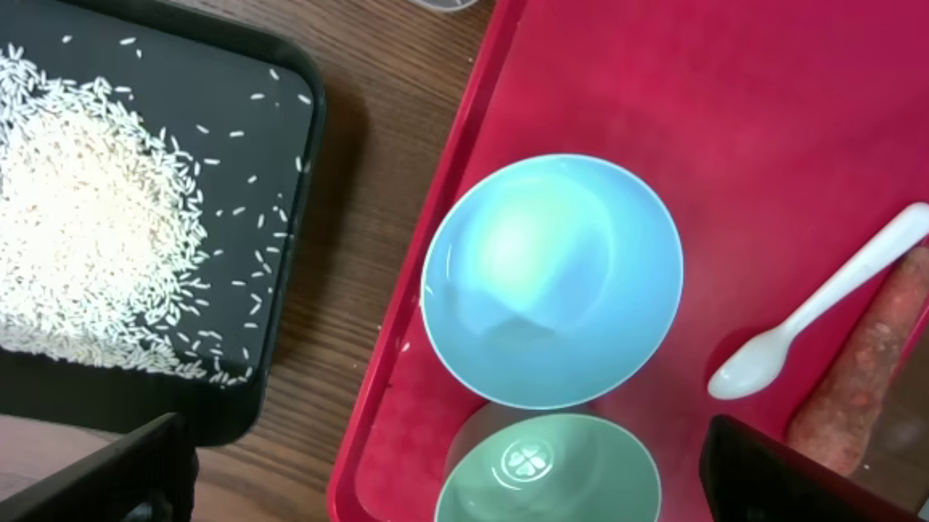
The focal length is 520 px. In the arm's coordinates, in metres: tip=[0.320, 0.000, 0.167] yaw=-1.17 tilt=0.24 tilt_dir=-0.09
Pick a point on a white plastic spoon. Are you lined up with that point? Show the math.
White plastic spoon: pixel (822, 302)
Spot straight below the gripper: (412, 245)
Offset right in the picture: about 0.238 m
Offset up in the picture: about -0.040 m
Picture right, in the arm's axes = (cos(yaw), sin(yaw)) = (cos(-1.17), sin(-1.17)) = (0.390, -0.921)
Picture up, in the arm's axes = (-sin(yaw), cos(yaw)) = (0.921, 0.390)
Move = offset right * picture right + offset up * picture up = 0.238 * (0.390, -0.921) + (-0.040) * (0.921, 0.390) = (0.056, -0.235) m
Target = tip + move = (0.320, 0.000) + (0.056, -0.235) = (0.376, -0.235) m
Length of the move = sqrt(0.056^2 + (-0.235)^2) = 0.242 m
Lined up (within 0.02 m)? 0.242 >= 0.02, so no
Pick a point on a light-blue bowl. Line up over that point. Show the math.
Light-blue bowl: pixel (553, 280)
Spot straight below the gripper: (412, 245)
Offset right in the picture: about 0.075 m
Offset up in the picture: about -0.022 m
Picture right, in the arm's axes = (cos(yaw), sin(yaw)) = (cos(-1.17), sin(-1.17)) = (0.390, -0.921)
Picture up, in the arm's axes = (-sin(yaw), cos(yaw)) = (0.921, 0.390)
Move = offset right * picture right + offset up * picture up = 0.075 * (0.390, -0.921) + (-0.022) * (0.921, 0.390) = (0.009, -0.078) m
Target = tip + move = (0.320, 0.000) + (0.009, -0.078) = (0.329, -0.078) m
Length of the move = sqrt(0.009^2 + (-0.078)^2) = 0.079 m
Already lined up (within 0.02 m)? 0.079 >= 0.02, so no
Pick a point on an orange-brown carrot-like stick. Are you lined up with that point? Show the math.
Orange-brown carrot-like stick: pixel (868, 360)
Spot straight below the gripper: (412, 245)
Offset right in the picture: about 0.262 m
Offset up in the picture: about -0.072 m
Picture right, in the arm's axes = (cos(yaw), sin(yaw)) = (cos(-1.17), sin(-1.17)) = (0.390, -0.921)
Picture up, in the arm's axes = (-sin(yaw), cos(yaw)) = (0.921, 0.390)
Move = offset right * picture right + offset up * picture up = 0.262 * (0.390, -0.921) + (-0.072) * (0.921, 0.390) = (0.036, -0.269) m
Target = tip + move = (0.320, 0.000) + (0.036, -0.269) = (0.356, -0.269) m
Length of the move = sqrt(0.036^2 + (-0.269)^2) = 0.271 m
Lined up (within 0.02 m)? 0.271 >= 0.02, so no
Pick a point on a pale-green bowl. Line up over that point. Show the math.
Pale-green bowl: pixel (548, 484)
Spot straight below the gripper: (412, 245)
Offset right in the picture: about 0.082 m
Offset up in the picture: about -0.154 m
Picture right, in the arm's axes = (cos(yaw), sin(yaw)) = (cos(-1.17), sin(-1.17)) = (0.390, -0.921)
Picture up, in the arm's axes = (-sin(yaw), cos(yaw)) = (0.921, 0.390)
Move = offset right * picture right + offset up * picture up = 0.082 * (0.390, -0.921) + (-0.154) * (0.921, 0.390) = (-0.110, -0.136) m
Target = tip + move = (0.320, 0.000) + (-0.110, -0.136) = (0.210, -0.136) m
Length of the move = sqrt((-0.110)^2 + (-0.136)^2) = 0.175 m
Already lined up (within 0.02 m)? 0.175 >= 0.02, so no
